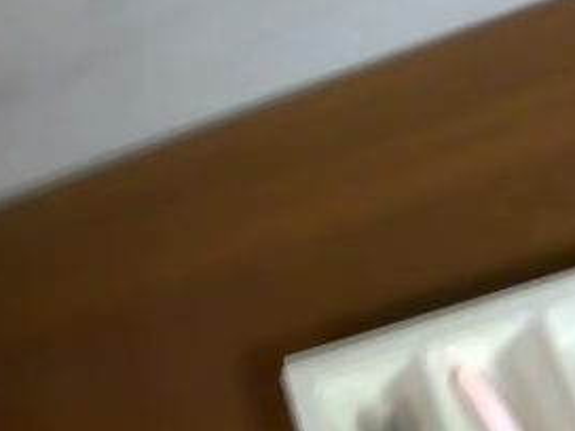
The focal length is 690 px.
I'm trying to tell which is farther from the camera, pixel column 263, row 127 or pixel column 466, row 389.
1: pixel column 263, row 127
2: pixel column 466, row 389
1: pixel column 263, row 127
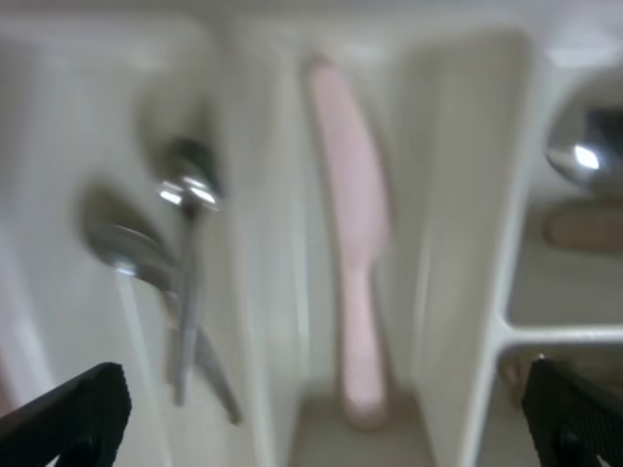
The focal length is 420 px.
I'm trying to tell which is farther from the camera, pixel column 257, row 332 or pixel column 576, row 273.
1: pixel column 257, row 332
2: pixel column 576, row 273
1: pixel column 257, row 332
